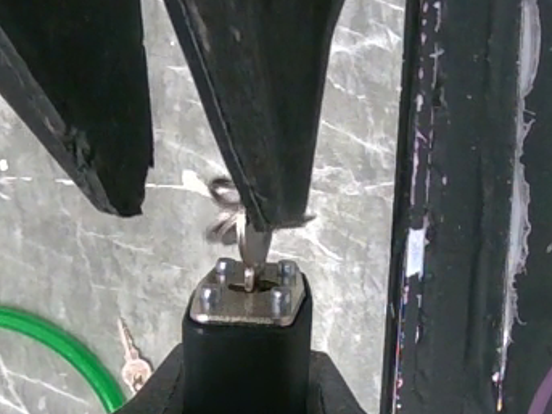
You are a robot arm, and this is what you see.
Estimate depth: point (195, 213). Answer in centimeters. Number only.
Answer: 44.7
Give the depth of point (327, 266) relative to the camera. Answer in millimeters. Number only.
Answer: 434
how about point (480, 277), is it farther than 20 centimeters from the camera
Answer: yes
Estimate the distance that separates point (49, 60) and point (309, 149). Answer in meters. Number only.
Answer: 0.038
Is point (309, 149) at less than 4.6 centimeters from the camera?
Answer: no
